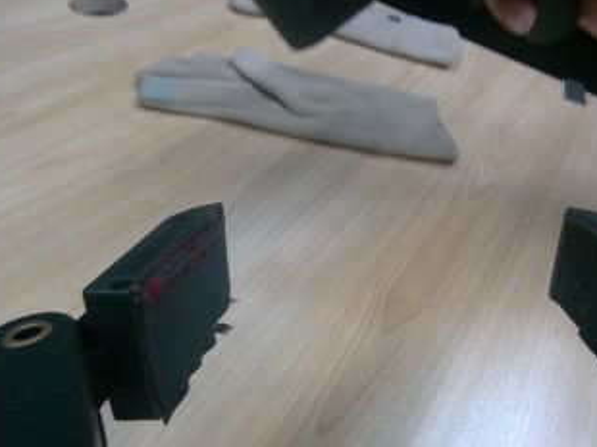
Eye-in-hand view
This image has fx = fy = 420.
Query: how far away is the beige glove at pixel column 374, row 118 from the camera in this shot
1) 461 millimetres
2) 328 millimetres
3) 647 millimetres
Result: 2
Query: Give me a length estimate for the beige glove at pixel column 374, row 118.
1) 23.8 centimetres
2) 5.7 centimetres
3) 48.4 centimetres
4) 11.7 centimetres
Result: 1
